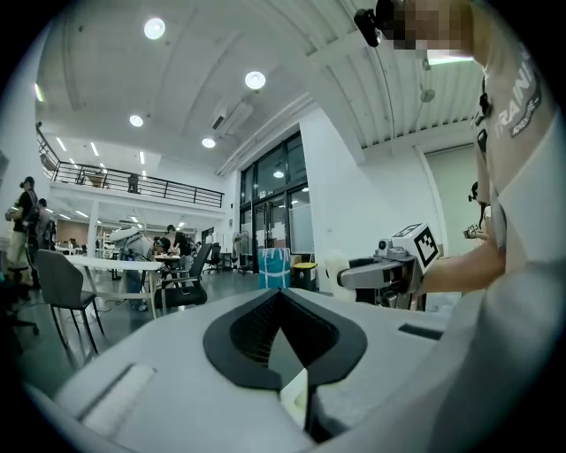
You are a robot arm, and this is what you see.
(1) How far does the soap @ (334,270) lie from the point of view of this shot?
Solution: Looks like 19.8 centimetres.
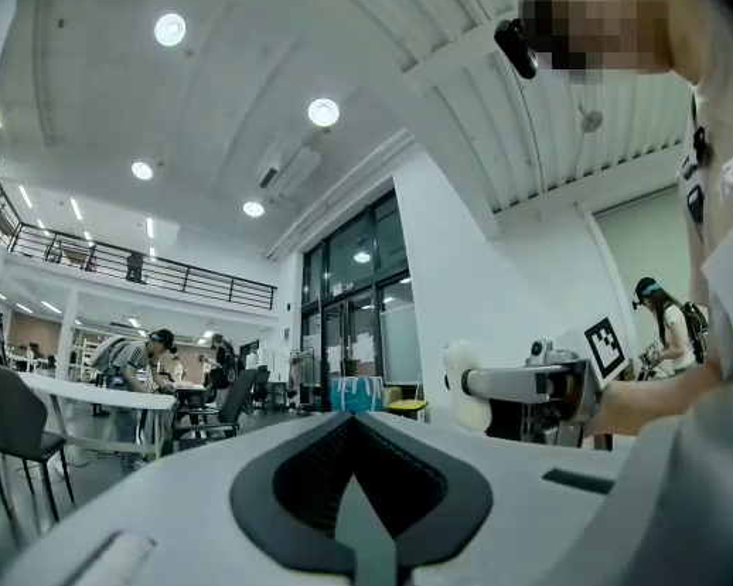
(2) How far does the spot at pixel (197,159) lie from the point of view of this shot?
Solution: Looks like 404.2 centimetres.
